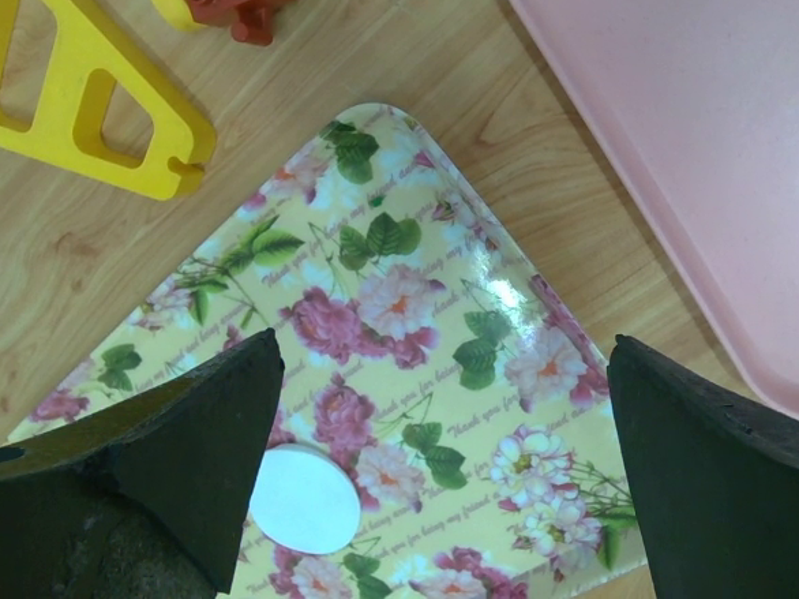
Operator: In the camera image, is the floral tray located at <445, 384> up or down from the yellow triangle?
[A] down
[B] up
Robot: [A] down
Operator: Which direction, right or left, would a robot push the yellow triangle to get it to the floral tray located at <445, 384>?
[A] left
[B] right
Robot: [B] right
